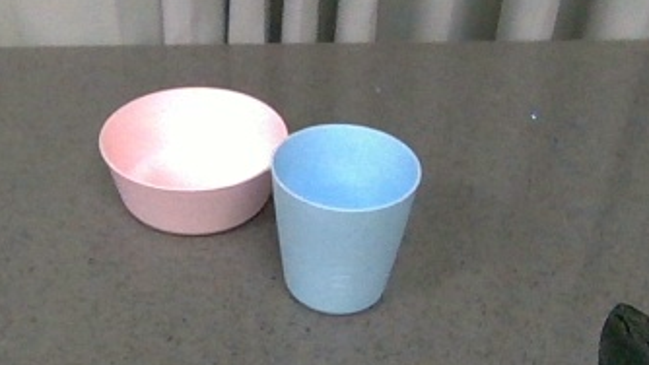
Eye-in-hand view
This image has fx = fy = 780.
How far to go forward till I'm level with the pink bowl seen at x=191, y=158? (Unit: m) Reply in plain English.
The remaining forward travel before the fingers are even with the pink bowl seen at x=191, y=158 is 0.396m.

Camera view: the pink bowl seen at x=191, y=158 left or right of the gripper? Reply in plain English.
In this image, the pink bowl seen at x=191, y=158 sits on the gripper's left.

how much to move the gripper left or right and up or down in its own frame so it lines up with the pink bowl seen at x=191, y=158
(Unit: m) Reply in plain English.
The alignment correction needed for the pink bowl seen at x=191, y=158 in the gripper's own frame is 0.025m to the left and 0.205m down.

